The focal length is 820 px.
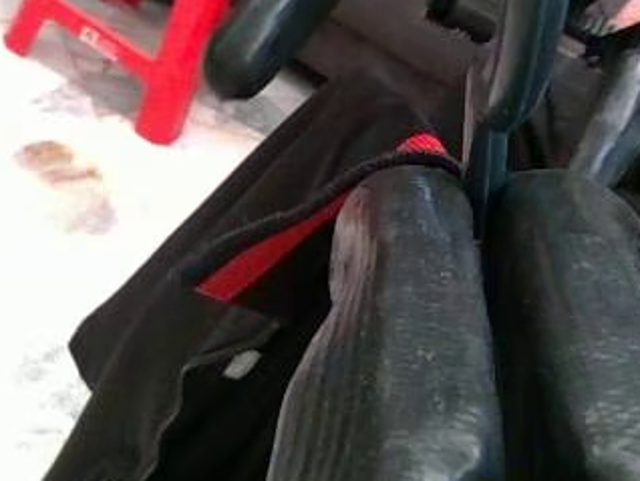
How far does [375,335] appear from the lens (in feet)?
0.204

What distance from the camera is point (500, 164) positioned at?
0.081 m

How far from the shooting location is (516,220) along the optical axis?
0.079 m

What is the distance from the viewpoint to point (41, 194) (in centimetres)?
111.4

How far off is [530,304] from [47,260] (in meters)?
1.048

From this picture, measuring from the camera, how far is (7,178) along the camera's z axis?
110.5 cm

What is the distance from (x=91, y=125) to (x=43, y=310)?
13.72 inches

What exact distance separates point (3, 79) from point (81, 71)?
0.133m

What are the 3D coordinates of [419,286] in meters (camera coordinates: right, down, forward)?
(0.008, 0.004, 0.066)

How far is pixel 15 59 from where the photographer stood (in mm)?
1262

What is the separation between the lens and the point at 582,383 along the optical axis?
5.8cm

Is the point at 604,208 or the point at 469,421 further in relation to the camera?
the point at 604,208

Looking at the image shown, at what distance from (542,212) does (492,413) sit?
2.6 centimetres

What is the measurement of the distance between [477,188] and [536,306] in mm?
20

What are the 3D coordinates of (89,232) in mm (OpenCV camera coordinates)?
(-300, -13, 1110)

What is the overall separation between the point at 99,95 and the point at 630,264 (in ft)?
4.296

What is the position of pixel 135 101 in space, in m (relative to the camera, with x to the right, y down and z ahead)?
(-0.295, -0.226, 1.333)

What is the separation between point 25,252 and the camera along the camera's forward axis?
1046 millimetres

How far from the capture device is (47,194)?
1120 mm

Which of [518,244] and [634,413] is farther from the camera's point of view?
[518,244]
